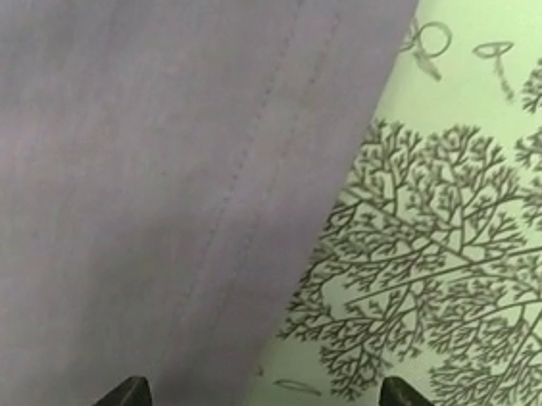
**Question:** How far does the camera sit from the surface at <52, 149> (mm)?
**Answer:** 141 millimeters

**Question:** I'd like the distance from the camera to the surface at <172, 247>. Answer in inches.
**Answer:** 5.8 inches

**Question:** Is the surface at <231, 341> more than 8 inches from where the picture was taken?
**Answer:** no

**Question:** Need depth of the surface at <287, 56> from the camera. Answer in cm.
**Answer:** 13.5 centimeters

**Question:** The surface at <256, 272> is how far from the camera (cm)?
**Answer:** 14.8 centimeters

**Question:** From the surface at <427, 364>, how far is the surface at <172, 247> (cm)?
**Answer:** 5.9 centimeters

